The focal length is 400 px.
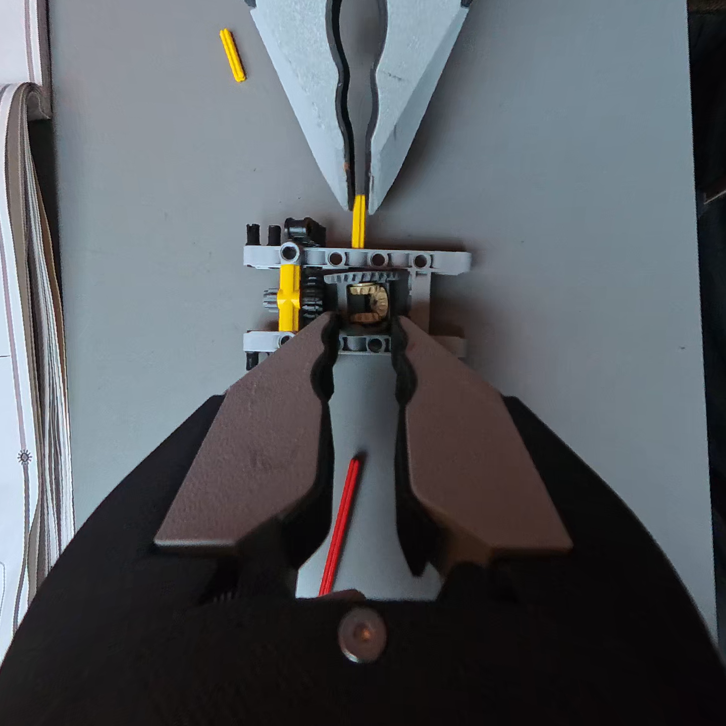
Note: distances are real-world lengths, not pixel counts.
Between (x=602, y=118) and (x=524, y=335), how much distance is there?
0.096 m

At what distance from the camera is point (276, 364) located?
106 millimetres

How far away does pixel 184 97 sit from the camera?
0.175m

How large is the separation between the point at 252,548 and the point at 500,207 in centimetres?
15.5

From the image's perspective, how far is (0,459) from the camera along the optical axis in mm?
163

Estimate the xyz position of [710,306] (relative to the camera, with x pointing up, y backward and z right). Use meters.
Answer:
(0.028, -0.192, 0.169)

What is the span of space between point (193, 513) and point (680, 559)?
0.576 ft

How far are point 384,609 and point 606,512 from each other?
4.3 cm

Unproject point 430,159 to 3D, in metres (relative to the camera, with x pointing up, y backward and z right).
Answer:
(0.086, -0.166, 0.028)

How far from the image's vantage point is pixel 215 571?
6.1 centimetres

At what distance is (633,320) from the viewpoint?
157 millimetres

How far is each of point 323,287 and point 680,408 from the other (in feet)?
0.477

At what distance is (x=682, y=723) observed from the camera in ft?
0.150

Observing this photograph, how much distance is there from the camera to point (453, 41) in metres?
0.114

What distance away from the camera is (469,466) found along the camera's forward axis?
77 millimetres

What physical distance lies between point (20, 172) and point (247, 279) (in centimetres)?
10.0

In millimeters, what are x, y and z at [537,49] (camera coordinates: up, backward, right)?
(133, -165, 74)

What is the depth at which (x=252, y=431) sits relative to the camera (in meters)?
0.085
